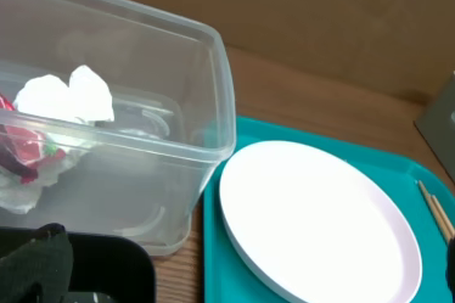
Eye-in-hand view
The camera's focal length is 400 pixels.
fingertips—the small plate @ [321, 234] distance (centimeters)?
26.3
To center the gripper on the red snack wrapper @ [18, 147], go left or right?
left
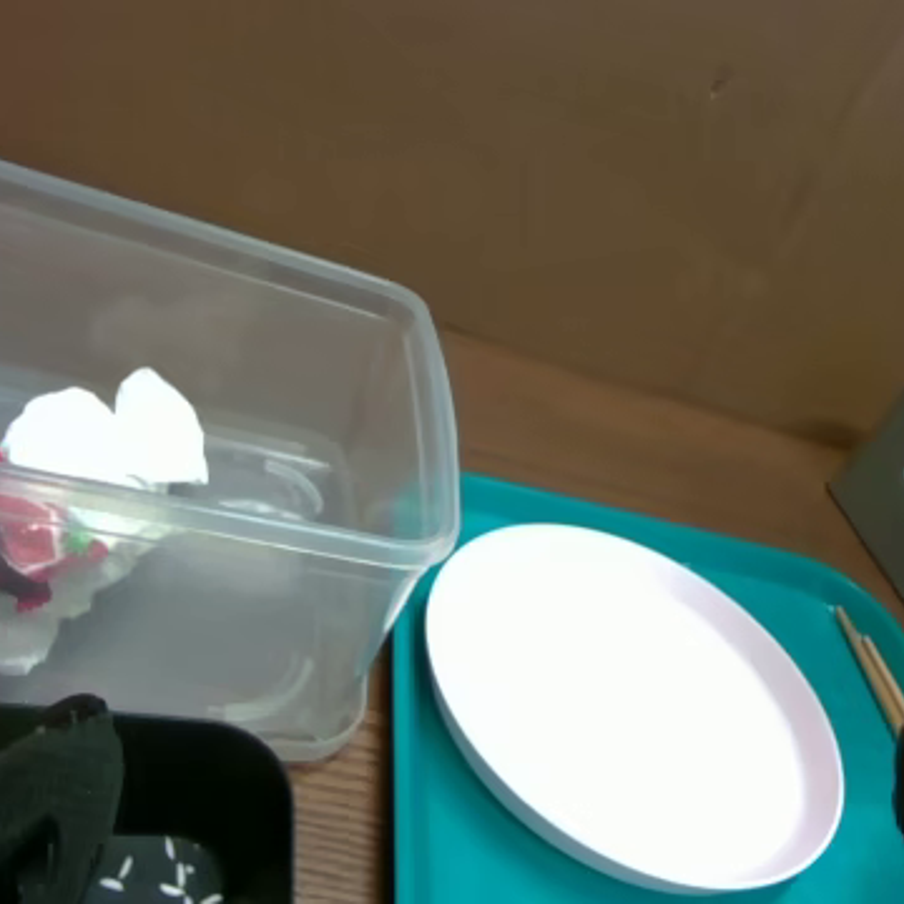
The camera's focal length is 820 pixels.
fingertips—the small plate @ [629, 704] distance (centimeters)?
26.7
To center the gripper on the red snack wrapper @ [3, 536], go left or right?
left
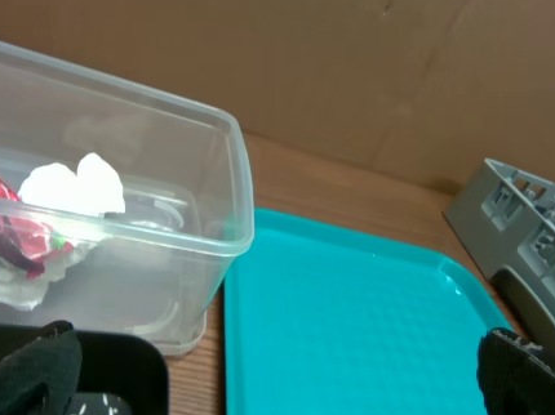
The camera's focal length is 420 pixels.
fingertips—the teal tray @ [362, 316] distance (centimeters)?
30.0
